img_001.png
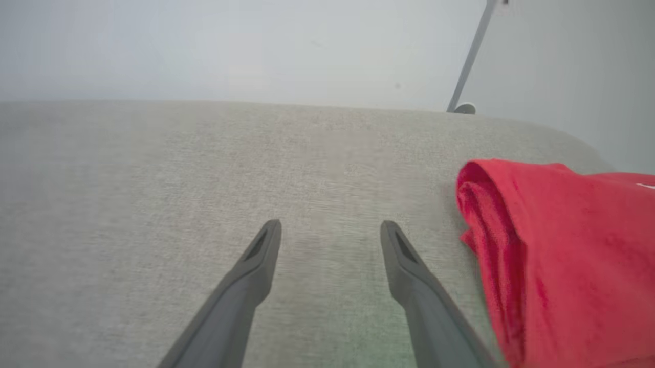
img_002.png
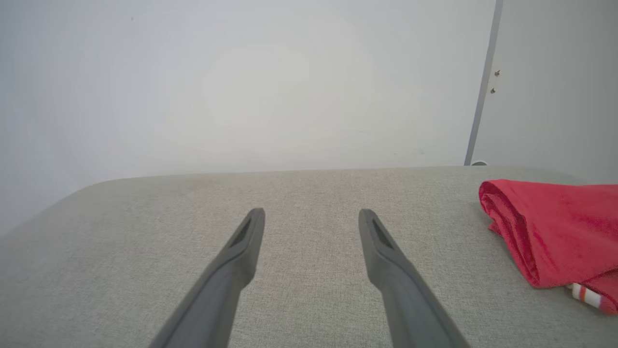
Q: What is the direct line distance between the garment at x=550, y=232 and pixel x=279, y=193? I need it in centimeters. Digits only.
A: 32.6
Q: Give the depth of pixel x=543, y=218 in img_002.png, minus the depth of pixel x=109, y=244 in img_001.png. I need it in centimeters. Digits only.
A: 5.8
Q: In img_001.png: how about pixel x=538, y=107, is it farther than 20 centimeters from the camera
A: Yes
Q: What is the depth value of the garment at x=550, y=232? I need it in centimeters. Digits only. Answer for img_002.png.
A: 21.3
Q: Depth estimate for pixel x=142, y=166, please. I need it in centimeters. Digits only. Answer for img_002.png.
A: 77.0
